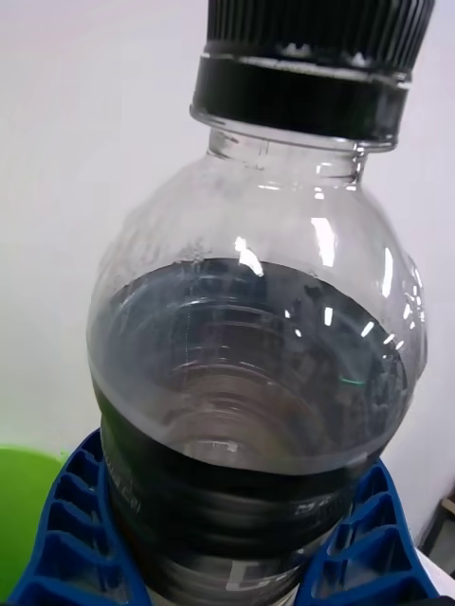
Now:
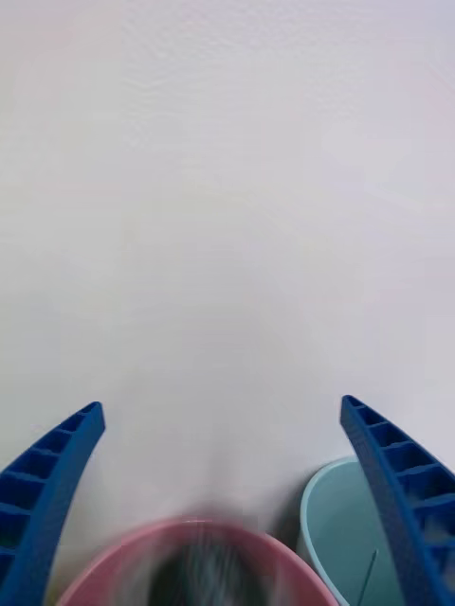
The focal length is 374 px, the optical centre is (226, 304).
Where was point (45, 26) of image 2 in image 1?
[195, 167]
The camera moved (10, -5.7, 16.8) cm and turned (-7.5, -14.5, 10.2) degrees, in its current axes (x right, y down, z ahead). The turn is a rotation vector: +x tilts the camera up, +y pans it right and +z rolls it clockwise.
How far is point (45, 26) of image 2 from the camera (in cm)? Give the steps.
In image 1: (195, 167)
Lens distortion: small
Corrected for the turn = (195, 167) rotated by (7.5, 14.5, -10.2) degrees = (261, 108)
Disparity in x = 261 − 45 = 216 px
Pixels from centre = 261 − 226 = 35 px
Depth = (focal length × move right − pixels from centre × move ahead) ÷ disparity = (374 × 10 − 35 × 16.8) ÷ 216 = (3740 − 588) ÷ 216 = 3152 ÷ 216 = 14.6 cm
